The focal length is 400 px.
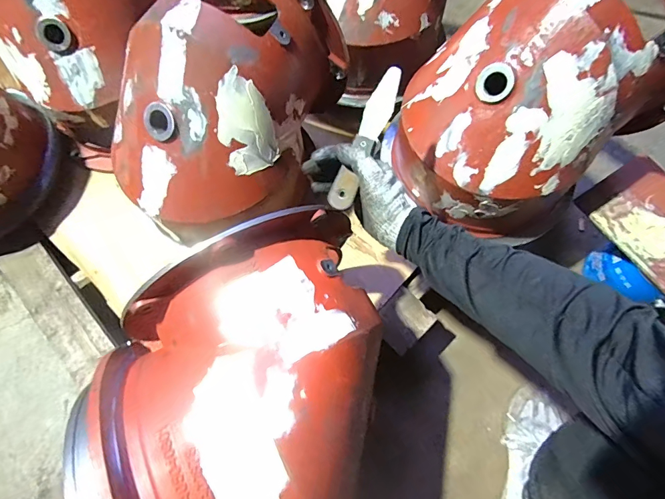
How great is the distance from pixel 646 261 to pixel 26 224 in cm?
112.1

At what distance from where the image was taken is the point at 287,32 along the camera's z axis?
54.2 cm

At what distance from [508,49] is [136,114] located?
51.4 centimetres

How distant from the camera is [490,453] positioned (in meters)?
0.731

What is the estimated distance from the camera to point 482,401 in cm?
76.5

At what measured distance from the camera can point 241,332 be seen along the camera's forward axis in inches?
16.33

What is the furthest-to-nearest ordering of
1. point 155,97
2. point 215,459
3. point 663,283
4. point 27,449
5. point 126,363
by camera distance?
point 27,449
point 663,283
point 155,97
point 126,363
point 215,459

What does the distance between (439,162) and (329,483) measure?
443 millimetres

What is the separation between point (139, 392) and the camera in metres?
0.396

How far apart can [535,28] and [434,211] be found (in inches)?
11.49

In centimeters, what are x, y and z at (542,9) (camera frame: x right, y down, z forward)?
(26.8, -30.6, 50.3)

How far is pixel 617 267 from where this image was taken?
2.317 feet

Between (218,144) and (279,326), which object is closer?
(279,326)

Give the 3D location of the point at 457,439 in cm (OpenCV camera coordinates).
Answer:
(23.3, 35.5, 73.8)

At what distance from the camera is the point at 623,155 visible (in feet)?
2.900

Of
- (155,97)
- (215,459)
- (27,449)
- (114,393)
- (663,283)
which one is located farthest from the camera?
(27,449)

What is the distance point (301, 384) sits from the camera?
386 millimetres

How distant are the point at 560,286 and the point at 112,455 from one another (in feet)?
1.379

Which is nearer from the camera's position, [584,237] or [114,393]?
[114,393]

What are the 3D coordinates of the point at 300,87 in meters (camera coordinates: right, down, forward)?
(-0.048, -0.240, 0.584)

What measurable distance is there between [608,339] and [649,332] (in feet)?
0.090

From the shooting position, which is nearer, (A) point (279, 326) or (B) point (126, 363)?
(A) point (279, 326)

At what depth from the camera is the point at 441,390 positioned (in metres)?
0.766
